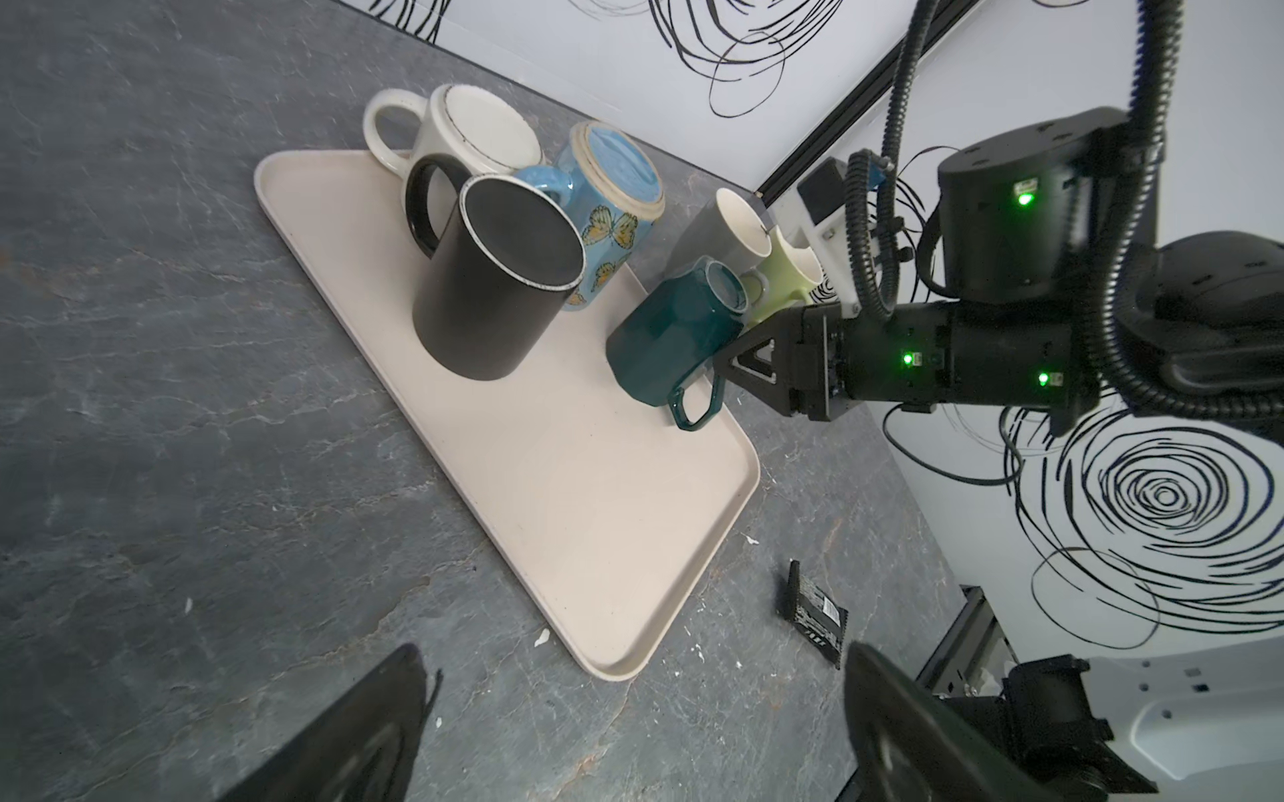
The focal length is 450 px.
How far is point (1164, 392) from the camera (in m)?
0.19
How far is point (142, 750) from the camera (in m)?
0.16
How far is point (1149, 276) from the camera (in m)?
0.19
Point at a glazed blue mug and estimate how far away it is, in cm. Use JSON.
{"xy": [604, 185], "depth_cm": 30.5}
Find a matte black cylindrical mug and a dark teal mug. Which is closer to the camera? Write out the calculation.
Matte black cylindrical mug: at (505, 260), depth ~ 24.1 cm
Dark teal mug: at (689, 319), depth ~ 33.9 cm
Depths: 24.1 < 33.9
Answer: matte black cylindrical mug
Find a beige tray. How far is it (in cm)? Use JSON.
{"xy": [604, 499], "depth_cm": 33.3}
